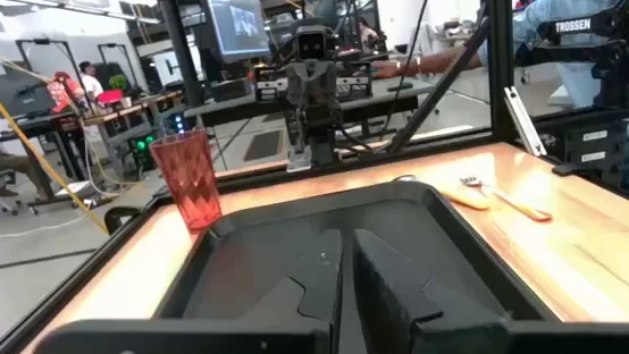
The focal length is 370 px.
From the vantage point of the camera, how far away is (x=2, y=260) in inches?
116.98

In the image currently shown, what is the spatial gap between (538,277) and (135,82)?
5841mm

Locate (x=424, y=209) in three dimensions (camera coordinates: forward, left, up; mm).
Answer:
(520, -155, -46)

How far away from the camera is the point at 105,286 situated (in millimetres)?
492

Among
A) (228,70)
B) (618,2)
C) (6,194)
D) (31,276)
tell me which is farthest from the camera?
(6,194)

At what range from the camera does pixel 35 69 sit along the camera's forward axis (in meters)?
4.47

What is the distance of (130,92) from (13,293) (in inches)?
135.47

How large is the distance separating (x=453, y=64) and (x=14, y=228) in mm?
4580

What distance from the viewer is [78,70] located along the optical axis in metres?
4.51

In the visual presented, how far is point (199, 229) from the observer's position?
60.3 cm

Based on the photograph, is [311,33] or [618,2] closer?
[311,33]

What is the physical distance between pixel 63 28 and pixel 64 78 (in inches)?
42.23

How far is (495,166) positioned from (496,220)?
20.1cm

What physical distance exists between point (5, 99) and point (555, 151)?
4.86 meters

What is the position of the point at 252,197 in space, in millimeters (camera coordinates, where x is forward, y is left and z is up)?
(711, 120, -41)

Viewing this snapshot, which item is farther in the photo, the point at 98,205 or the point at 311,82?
the point at 98,205

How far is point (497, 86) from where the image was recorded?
0.71 m

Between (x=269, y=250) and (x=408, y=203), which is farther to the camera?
(x=408, y=203)

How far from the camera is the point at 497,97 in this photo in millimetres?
713

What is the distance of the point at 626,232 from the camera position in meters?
0.38

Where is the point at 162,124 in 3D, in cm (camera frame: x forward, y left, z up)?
(521.3, 215.4, 74.7)

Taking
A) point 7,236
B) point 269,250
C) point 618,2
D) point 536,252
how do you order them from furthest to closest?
point 7,236 > point 618,2 > point 269,250 > point 536,252

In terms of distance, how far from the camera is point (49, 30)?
4.72m
